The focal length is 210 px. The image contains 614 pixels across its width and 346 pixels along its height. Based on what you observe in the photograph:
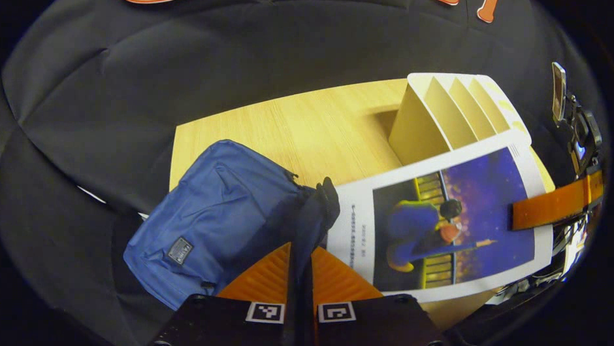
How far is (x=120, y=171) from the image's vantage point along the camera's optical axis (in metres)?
0.409

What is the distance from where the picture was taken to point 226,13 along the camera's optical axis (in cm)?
25.2

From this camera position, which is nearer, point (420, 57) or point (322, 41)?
point (322, 41)

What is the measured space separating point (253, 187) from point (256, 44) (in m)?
0.328

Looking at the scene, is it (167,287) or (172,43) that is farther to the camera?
(172,43)

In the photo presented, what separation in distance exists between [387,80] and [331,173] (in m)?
0.415

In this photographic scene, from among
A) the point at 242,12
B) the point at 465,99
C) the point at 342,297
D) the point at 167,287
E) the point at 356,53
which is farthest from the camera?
the point at 356,53

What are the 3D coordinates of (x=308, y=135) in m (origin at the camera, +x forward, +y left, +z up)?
(0.474, -0.004, 0.099)

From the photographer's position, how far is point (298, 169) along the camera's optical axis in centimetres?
42.6

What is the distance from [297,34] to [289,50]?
48 mm

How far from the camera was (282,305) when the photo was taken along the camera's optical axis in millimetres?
68

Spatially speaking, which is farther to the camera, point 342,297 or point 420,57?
point 420,57

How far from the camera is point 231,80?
0.423m

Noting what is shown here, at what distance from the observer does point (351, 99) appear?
53.7 centimetres

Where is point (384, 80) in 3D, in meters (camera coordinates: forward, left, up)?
(0.564, -0.249, 0.322)

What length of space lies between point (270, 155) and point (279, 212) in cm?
19.7

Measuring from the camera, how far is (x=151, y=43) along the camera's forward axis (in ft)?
0.804

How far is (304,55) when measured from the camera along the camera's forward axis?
1.327ft

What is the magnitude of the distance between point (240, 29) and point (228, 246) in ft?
1.411

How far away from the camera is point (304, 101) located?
533 mm

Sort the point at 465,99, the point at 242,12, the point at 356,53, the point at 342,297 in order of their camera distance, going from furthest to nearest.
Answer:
the point at 356,53 → the point at 465,99 → the point at 242,12 → the point at 342,297

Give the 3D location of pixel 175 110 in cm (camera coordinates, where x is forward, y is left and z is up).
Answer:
(44.2, 34.1, 18.3)
